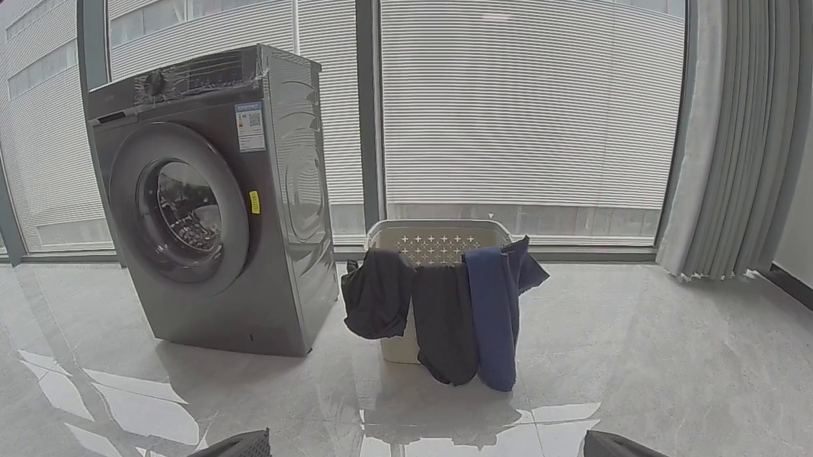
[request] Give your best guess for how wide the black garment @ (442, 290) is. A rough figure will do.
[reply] About 14 cm.
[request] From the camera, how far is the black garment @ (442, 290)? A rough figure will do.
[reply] About 80 cm.
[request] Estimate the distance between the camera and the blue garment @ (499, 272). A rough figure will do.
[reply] About 76 cm.
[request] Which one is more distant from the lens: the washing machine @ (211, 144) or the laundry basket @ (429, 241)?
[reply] The laundry basket.
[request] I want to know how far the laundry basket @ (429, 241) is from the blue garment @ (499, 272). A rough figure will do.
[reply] About 32 cm.
